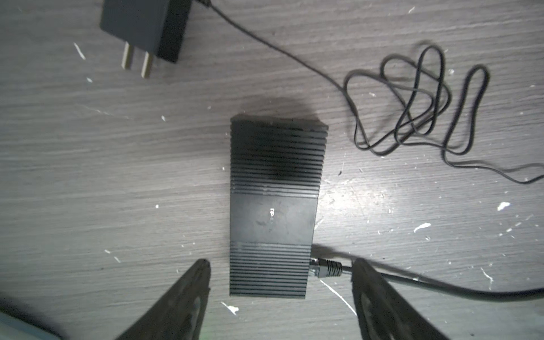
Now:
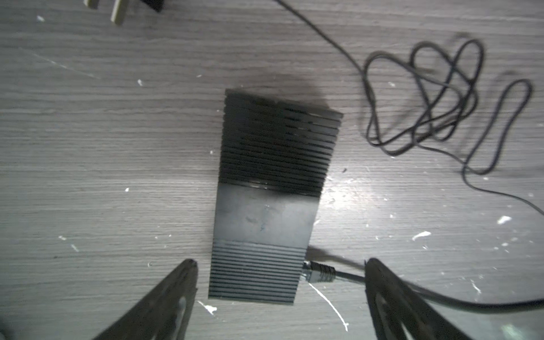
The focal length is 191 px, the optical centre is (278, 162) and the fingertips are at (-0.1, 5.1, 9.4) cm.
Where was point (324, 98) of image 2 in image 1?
[314, 113]
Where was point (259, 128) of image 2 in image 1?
[260, 145]
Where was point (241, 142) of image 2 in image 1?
[245, 158]
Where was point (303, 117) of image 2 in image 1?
[294, 133]
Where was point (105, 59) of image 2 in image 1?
[136, 104]
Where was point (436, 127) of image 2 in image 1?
[416, 126]
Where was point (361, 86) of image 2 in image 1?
[344, 99]
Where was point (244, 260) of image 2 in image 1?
[257, 259]
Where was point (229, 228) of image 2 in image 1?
[243, 231]
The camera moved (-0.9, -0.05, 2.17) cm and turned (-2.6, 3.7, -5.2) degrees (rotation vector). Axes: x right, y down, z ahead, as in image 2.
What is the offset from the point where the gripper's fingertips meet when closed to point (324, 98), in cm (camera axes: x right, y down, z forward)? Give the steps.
Match in image 1: (314, 113)
Lens distortion: small
Corrected for the turn = (314, 113) rotated by (2.6, -3.7, 5.2) degrees = (306, 107)
Parallax in x = 306 - 324 = -18 px
Pixels from centre = 306 - 278 = 28 px
Depth = (focal length · move right - pixels from centre · move ahead) / parallax = (191 · (-0.9) - 28 · 2.17) / (-18) = (-171.9 - 60.76) / (-18) = -232.66 / (-18) = 12.9 cm
Right of the camera ≈ 3.1 cm
Down from the camera ≈ -4.0 cm
From the fingertips = (right, down, depth) - fingertips = (3.1, -4.0, 12.9) - (-0.1, 5.1, 9.4) = (3.2, -9.1, 3.5) cm
Between the fingers? no
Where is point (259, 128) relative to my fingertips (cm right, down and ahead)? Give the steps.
Match in image 1: (260, 145)
Lens distortion: small
Corrected for the turn = (260, 145) rotated by (2.6, -3.7, 5.2) degrees = (249, 134)
Parallax in x = 249 - 259 = -10 px
Pixels from centre = 249 - 278 = -29 px
Depth = (focal length · move right - pixels from centre · move ahead) / parallax = (191 · (-0.9) - (-29) · 2.17) / (-10) = (-171.9 - (-62.93)) / (-10) = -108.97 / (-10) = 10.9 cm
Right of the camera = (x - centre x) · depth / focal length = (259 - 278) · 10.9 / 191 = -1.1 cm
Down from the camera = (y - centre y) · depth / focal length = (128 - 162) · 10.9 / 191 = -1.9 cm
From the fingertips = (right, down, depth) - fingertips = (-1.1, -1.9, 10.9) - (-0.1, 5.1, 9.4) = (-1.0, -7.0, 1.5) cm
Between the fingers? no
